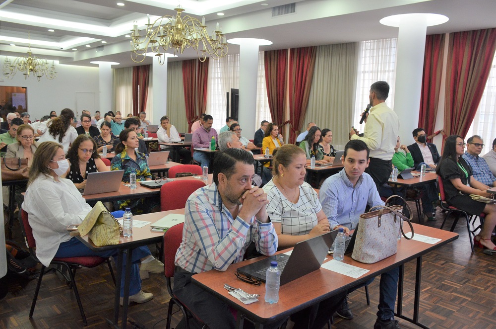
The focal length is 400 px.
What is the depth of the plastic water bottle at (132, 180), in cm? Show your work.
Edge pixels: (132, 172), (133, 189)
Physical span ≈ 18.3 cm
Span in the image = √((133 - 132)² + (189 - 172)²) = 17 px
Depth = focal length · physical span / span in the image = 400 · 18.3 / 17 = 430.6 cm
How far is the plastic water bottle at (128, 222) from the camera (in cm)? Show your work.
Edge pixels: (127, 207), (127, 237)
Physical span ≈ 20.0 cm
Span in the image = 237 - 207 = 30 px
Depth = focal length · physical span / span in the image = 400 · 20.0 / 30 = 266.7 cm
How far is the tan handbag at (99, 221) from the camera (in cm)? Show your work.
Edge pixels: (99, 201), (70, 233)
Physical span ≈ 27.3 cm
Span in the image = √((99 - 70)² + (233 - 201)²) = 43 px
Depth = focal length · physical span / span in the image = 400 · 27.3 / 43 = 254.0 cm
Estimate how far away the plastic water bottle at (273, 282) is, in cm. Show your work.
Edge pixels: (274, 261), (271, 303)
Physical span ≈ 19.1 cm
Span in the image = √((274 - 271)² + (303 - 261)²) = 42 px
Depth = focal length · physical span / span in the image = 400 · 19.1 / 42 = 181.9 cm
